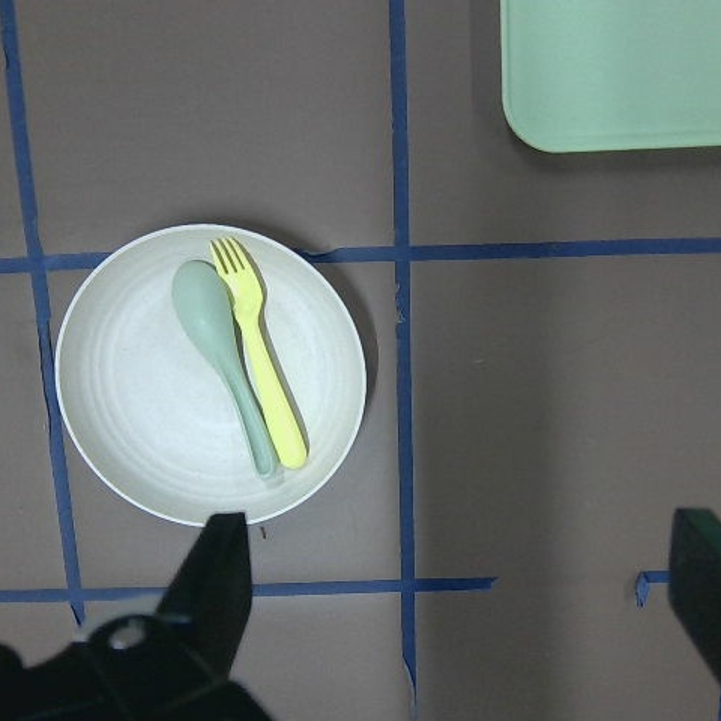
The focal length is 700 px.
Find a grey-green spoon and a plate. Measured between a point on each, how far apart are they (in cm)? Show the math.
Grey-green spoon: at (200, 293), depth ≈ 44.3 cm
Plate: at (149, 416), depth ≈ 47.1 cm
Gap across the image ≈ 9.1 cm
Depth gap = 47.1 - 44.3 = 2.8 cm
Distance = sqrt(gap across the image^2 + depth gap^2) = sqrt(9.1^2 + 2.8^2) = 9.5 cm
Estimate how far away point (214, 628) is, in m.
0.119
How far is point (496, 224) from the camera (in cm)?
45.3
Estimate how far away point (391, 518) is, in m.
0.492
